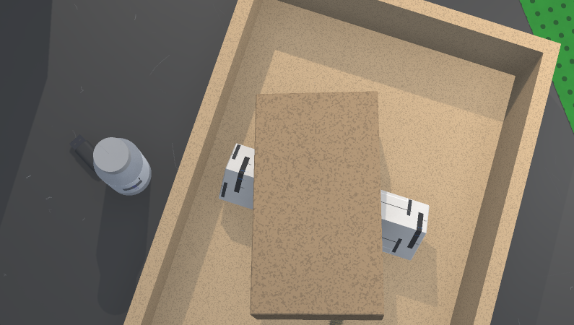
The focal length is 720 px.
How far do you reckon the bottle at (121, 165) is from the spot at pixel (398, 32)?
About 312mm apart.
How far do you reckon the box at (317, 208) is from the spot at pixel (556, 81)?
About 1191mm apart.
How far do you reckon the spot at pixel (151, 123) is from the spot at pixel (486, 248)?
About 344mm apart.
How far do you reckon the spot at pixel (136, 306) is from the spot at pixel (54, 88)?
About 248mm apart.
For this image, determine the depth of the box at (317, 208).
Close to 633mm.
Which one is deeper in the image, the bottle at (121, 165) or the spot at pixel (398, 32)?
I think the spot at pixel (398, 32).
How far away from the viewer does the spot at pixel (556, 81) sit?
Estimated at 1644mm.
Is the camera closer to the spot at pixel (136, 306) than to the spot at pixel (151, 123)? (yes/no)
Yes
